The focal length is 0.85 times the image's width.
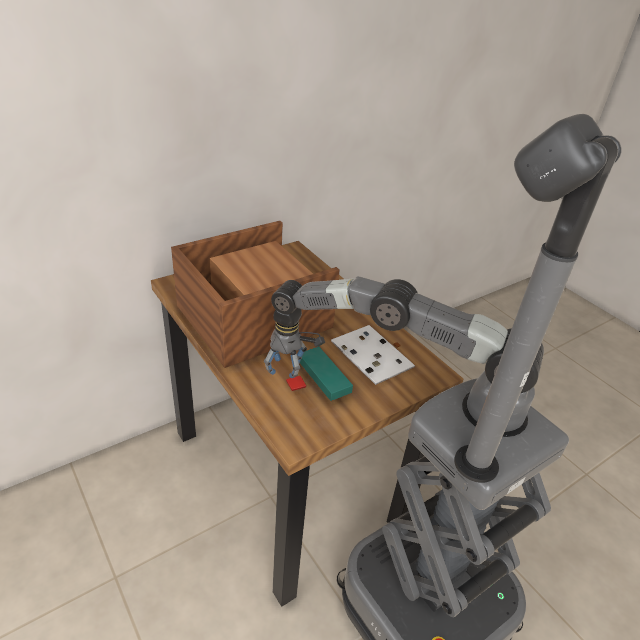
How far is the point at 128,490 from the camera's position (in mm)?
2108

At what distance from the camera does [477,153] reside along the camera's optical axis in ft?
8.457

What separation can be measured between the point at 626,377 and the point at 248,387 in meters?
2.246

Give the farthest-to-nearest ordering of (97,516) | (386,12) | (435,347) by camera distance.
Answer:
1. (435,347)
2. (97,516)
3. (386,12)

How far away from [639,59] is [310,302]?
254.8 cm

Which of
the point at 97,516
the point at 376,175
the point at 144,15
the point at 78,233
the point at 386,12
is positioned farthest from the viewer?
the point at 376,175

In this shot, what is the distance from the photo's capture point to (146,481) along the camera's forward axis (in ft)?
7.040

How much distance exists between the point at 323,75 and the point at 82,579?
1885 mm

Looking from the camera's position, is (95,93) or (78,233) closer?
(95,93)

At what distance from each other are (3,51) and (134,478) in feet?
4.974

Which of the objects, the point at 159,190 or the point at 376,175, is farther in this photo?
the point at 376,175

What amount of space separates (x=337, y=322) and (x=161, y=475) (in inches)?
39.47

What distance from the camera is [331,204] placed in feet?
7.306

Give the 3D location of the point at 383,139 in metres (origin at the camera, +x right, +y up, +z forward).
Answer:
(0.254, 0.723, 2.195)

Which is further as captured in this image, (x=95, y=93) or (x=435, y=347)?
(x=435, y=347)

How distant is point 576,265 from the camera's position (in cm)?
339.4

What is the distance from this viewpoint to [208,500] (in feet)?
6.889

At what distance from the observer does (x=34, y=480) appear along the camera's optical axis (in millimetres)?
2112

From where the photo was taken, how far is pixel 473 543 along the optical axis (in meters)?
1.243

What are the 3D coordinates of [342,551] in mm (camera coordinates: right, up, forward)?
(81, -835, 1977)

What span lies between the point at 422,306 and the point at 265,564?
1233mm

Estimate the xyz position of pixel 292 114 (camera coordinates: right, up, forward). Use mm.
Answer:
(-95, 710, 1893)

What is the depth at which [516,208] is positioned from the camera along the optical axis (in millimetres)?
3030
